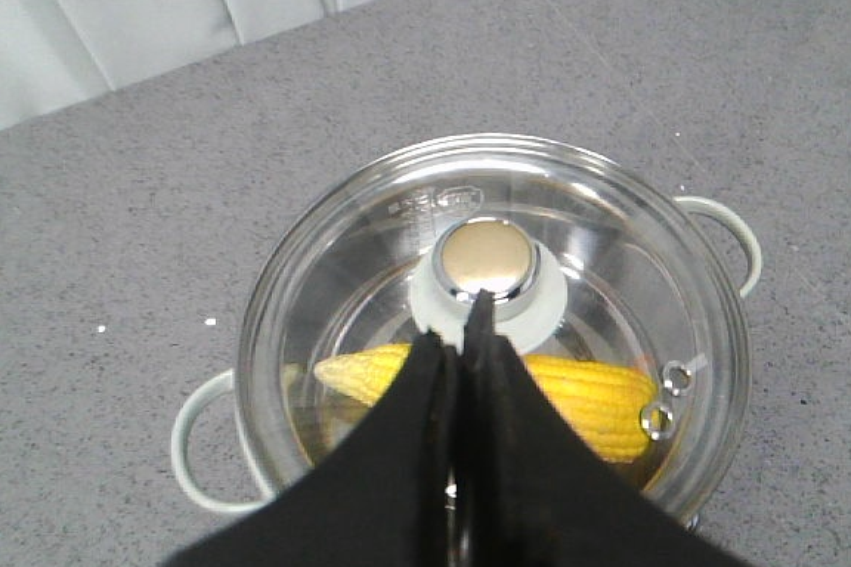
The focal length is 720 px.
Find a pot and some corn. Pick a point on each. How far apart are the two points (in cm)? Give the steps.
Pot: at (602, 269), depth ≈ 41.6 cm
Corn: at (602, 397), depth ≈ 35.9 cm
Offset in the image plane ≈ 6.1 cm
Depth offset = 41.6 − 35.9 = 5.7 cm
Straight-line distance = √(offset in the image plane² + depth offset²) = √(6.1² + 5.7²) = 8.3 cm
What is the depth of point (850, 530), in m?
0.42
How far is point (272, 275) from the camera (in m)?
0.37
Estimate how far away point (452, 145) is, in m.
0.41
